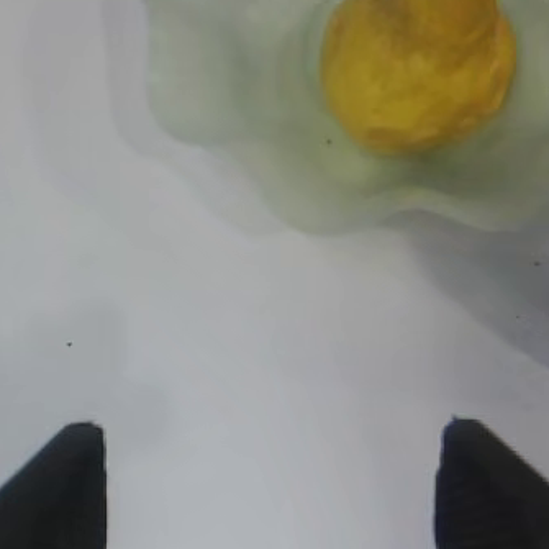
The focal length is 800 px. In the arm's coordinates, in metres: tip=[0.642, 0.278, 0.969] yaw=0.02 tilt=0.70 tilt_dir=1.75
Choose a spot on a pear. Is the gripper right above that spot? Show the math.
Pear: pixel (418, 48)
Going straight down, the gripper lands at: (333, 515)
Gap right in the image ~ 0.037 m
Gap up in the image ~ 0.156 m
Image right, in the arm's axes = (cos(yaw), sin(yaw)) = (cos(0.02), sin(0.02)) = (1.000, 0.020)
Image up, in the arm's axes = (-sin(yaw), cos(yaw)) = (-0.020, 1.000)
Move = gap right * image right + gap up * image up = 0.037 * (1.000, 0.020) + 0.156 * (-0.020, 1.000) = (0.034, 0.157) m
New position = tip + move = (0.642, 0.278) + (0.034, 0.157) = (0.676, 0.435) m
Distance to move = sqrt(0.034**2 + 0.157**2) = 0.161 m
Lined up (within 0.02 m)? 0.161 >= 0.02, so no
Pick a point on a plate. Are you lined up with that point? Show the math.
Plate: pixel (223, 64)
Going straight down, the gripper lands at: (333, 515)
Gap right in the image ~ -0.041 m
Gap up in the image ~ 0.186 m
Image right, in the arm's axes = (cos(yaw), sin(yaw)) = (cos(0.02), sin(0.02)) = (1.000, 0.020)
Image up, in the arm's axes = (-sin(yaw), cos(yaw)) = (-0.020, 1.000)
Move = gap right * image right + gap up * image up = -0.041 * (1.000, 0.020) + 0.186 * (-0.020, 1.000) = (-0.045, 0.185) m
New position = tip + move = (0.642, 0.278) + (-0.045, 0.185) = (0.597, 0.463) m
Distance to move = sqrt((-0.045)**2 + 0.185**2) = 0.190 m
Lined up (within 0.02 m)? 0.190 >= 0.02, so no
